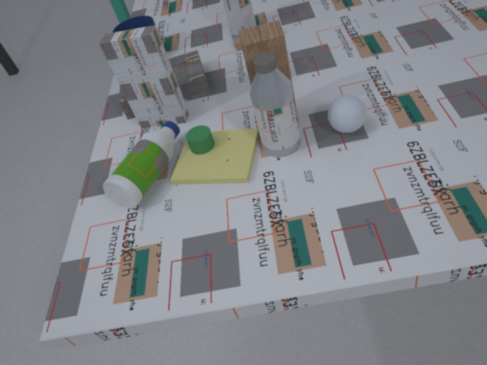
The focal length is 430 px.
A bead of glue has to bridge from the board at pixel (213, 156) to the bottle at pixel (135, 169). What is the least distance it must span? ~1.0 cm
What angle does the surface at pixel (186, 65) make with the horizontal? ~0°
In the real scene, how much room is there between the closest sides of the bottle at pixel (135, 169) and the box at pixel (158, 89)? ~4.2 cm
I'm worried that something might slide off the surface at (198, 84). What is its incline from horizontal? ~90°
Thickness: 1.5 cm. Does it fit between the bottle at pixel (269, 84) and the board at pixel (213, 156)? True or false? False
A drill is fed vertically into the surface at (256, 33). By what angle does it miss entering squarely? ~0°
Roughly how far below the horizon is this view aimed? ~44°
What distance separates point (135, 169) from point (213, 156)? ~12.2 cm
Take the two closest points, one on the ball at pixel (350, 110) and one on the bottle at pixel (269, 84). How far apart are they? ~4.6 cm
